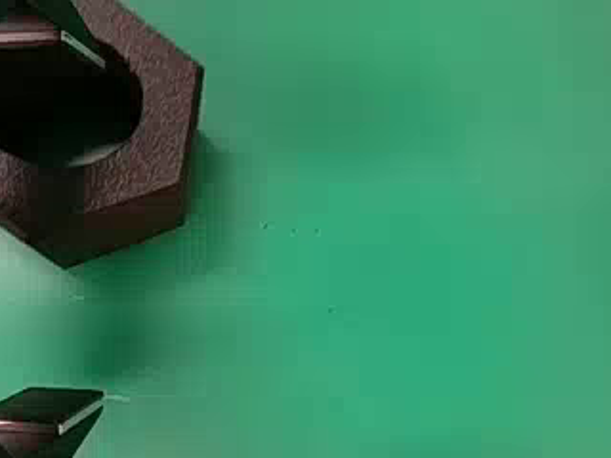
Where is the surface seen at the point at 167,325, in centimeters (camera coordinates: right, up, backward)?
(-5.9, -4.1, -17.4)

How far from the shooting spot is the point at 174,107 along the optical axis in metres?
0.144

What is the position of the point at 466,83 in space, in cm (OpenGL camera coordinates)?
(10.1, 9.2, -25.8)

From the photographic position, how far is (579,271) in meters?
0.245

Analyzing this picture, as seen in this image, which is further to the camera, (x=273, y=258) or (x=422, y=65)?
(x=422, y=65)

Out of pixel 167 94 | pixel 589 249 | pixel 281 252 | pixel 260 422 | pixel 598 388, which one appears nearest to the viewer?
pixel 167 94

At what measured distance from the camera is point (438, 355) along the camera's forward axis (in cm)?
20.5

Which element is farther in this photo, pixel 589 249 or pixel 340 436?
pixel 589 249

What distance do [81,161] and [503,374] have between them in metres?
0.228

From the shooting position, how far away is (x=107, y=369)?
164mm

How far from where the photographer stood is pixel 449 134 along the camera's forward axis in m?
0.243

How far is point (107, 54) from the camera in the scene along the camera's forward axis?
14.8 centimetres

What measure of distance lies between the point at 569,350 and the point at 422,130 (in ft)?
0.490

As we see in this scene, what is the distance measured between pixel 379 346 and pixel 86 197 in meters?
0.141

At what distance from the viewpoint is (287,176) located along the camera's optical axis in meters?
0.207

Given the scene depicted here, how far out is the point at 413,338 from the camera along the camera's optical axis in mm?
204

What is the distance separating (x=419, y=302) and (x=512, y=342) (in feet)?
0.194

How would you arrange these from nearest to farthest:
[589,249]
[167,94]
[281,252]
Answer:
[167,94], [281,252], [589,249]

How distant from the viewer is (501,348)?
0.710 ft

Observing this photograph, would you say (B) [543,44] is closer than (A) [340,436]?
No

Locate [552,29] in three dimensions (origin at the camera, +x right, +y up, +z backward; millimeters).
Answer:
(178, 144, -295)

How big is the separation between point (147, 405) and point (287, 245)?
0.295 feet

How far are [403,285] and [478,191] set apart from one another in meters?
0.077
